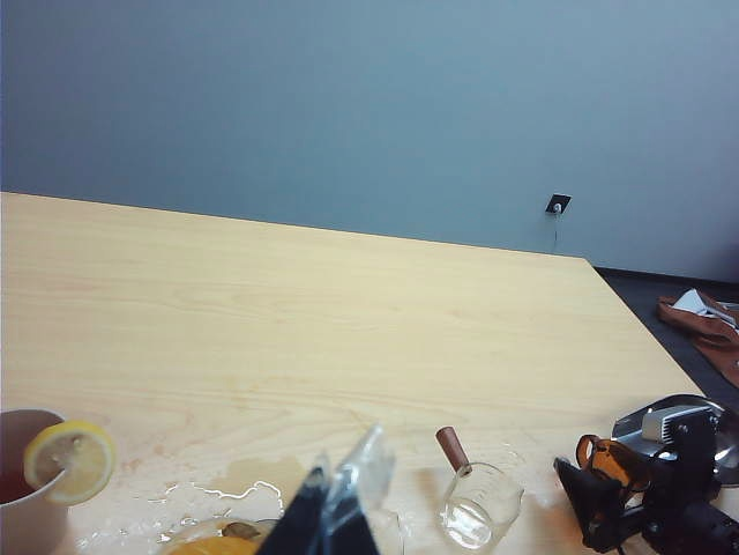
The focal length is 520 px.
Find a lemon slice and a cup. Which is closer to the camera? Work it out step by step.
Lemon slice: pixel (77, 448), depth ≈ 33.9 cm
Cup: pixel (480, 505), depth ≈ 50.3 cm
Comparison: 33.9 < 50.3
Closer to the camera: lemon slice
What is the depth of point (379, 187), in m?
2.074
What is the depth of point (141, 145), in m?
1.760
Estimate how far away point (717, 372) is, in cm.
221.6
